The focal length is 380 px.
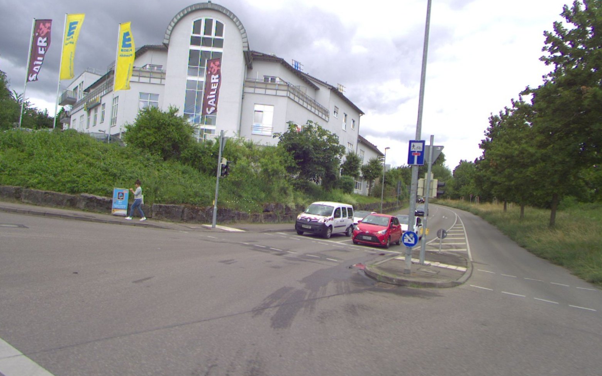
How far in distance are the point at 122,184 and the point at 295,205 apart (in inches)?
458

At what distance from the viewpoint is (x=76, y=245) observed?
27.2 feet

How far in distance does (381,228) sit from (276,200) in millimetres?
8912

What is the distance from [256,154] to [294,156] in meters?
4.33

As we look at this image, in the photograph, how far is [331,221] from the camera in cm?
1913

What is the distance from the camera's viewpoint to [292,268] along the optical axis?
9.44 meters

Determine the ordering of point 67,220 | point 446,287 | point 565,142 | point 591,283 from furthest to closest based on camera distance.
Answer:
1. point 565,142
2. point 591,283
3. point 67,220
4. point 446,287

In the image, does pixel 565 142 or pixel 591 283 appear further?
pixel 565 142

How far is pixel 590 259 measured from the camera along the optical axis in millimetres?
16709

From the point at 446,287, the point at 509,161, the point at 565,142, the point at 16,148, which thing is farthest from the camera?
the point at 509,161

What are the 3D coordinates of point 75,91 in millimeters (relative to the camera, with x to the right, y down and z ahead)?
(-40076, -16507, 66637)

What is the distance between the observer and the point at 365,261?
12.5 meters

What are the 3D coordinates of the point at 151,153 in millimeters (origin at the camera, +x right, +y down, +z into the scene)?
(-8306, -1812, 20862)

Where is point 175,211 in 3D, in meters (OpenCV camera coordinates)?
(-5.89, 1.08, 17.59)

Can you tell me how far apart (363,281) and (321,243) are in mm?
7667

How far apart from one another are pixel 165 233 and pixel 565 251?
745 inches

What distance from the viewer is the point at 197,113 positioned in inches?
1389

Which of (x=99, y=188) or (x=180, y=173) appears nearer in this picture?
(x=99, y=188)

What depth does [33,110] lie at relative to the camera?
75756 millimetres

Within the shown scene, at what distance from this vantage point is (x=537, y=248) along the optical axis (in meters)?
22.3

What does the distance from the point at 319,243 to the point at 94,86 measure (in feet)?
175

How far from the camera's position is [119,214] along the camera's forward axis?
15876 millimetres

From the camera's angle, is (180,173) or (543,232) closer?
(180,173)
